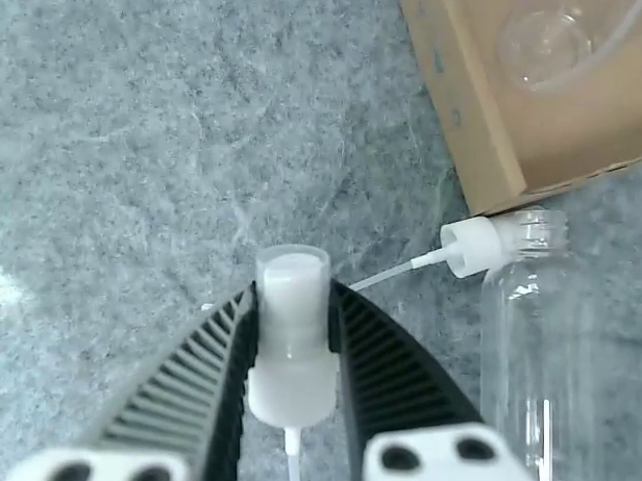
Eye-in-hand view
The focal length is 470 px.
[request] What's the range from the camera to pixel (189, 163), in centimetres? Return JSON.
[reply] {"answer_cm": 21.1}
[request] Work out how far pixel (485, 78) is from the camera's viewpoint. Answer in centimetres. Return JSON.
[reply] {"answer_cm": 15.5}
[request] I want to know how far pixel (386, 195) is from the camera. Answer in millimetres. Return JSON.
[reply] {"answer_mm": 202}
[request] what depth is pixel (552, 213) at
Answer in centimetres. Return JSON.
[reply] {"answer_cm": 18.4}
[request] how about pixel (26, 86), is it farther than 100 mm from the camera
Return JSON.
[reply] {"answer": true}
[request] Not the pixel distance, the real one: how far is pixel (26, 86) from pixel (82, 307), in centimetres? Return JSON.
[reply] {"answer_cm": 10.9}
